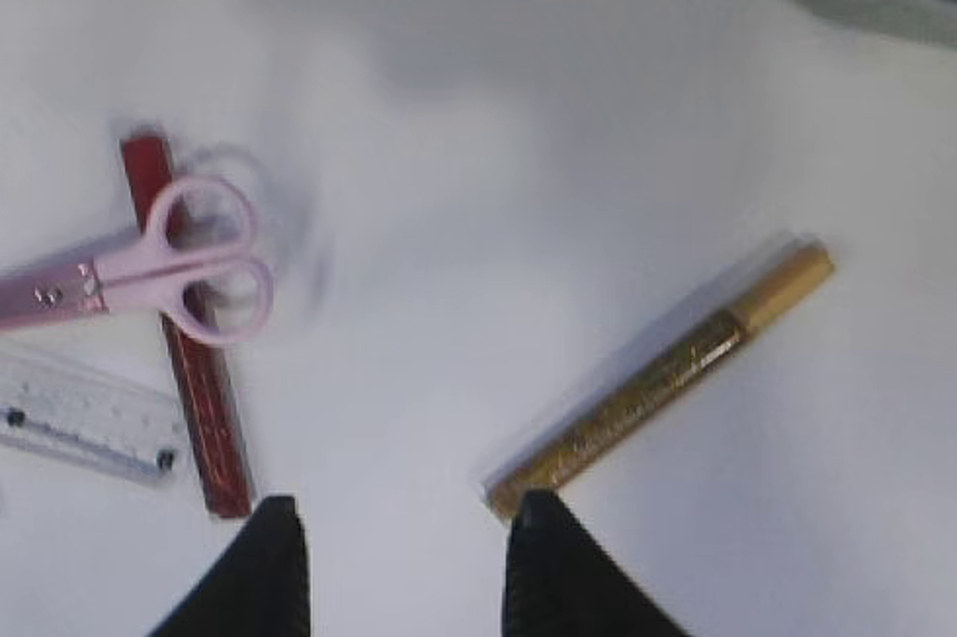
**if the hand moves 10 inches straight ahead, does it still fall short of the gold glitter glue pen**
No

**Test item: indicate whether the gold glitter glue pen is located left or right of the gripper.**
right

